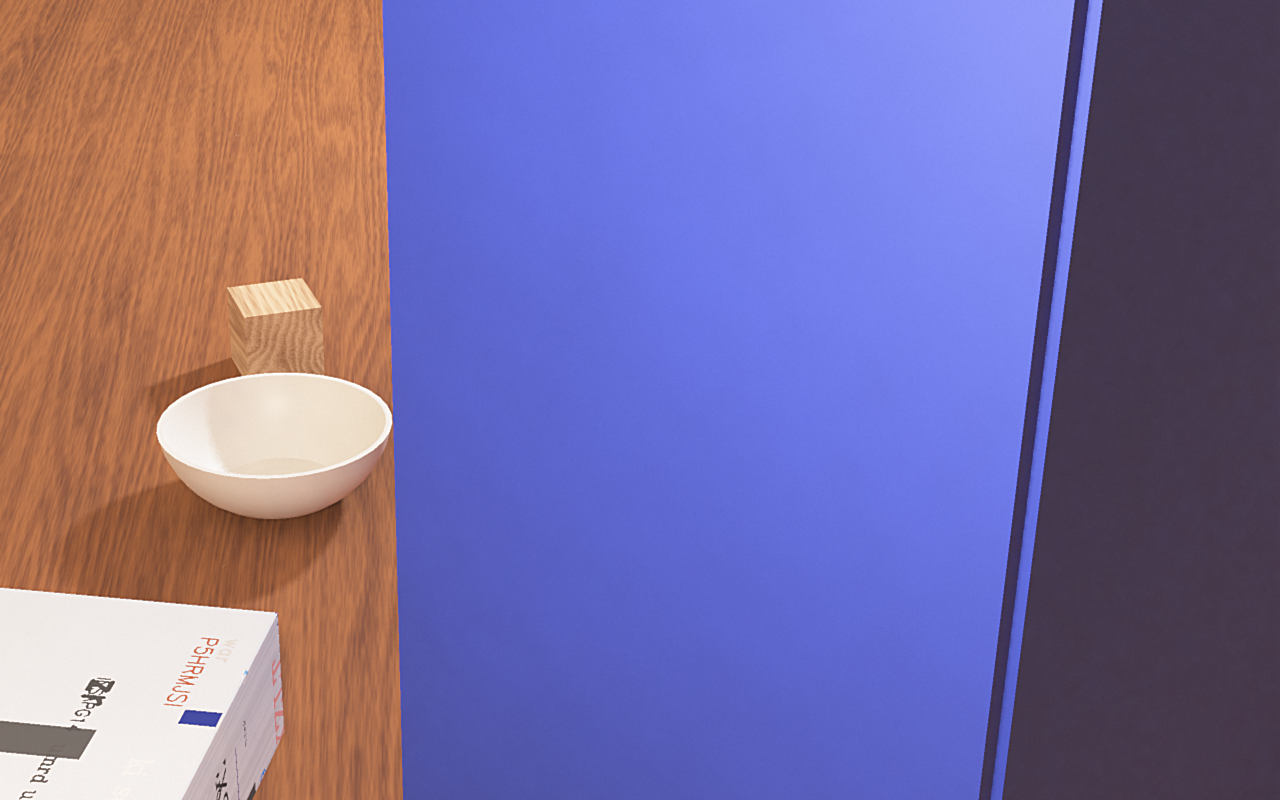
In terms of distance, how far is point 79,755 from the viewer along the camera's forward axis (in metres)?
0.820

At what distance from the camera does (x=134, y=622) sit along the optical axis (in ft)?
2.969

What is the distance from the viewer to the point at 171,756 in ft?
2.694

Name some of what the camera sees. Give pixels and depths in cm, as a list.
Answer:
- cube (276, 328): 123.8 cm

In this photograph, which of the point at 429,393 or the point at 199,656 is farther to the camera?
the point at 199,656

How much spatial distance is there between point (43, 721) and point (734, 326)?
0.374 meters

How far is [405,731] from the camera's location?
772mm

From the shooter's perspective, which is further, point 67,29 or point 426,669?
point 67,29

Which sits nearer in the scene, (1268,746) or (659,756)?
(659,756)

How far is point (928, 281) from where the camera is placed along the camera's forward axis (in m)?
0.569

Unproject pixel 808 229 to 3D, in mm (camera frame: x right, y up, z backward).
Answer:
(46, 47, -587)

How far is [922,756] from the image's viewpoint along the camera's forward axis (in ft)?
2.059

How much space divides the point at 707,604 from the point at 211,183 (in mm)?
968

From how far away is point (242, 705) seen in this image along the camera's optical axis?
34.34 inches

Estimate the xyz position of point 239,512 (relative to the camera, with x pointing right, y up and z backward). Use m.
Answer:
(-0.204, -0.057, -1.093)

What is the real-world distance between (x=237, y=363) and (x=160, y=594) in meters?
0.254

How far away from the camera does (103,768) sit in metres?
0.813

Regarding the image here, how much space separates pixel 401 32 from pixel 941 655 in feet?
0.810
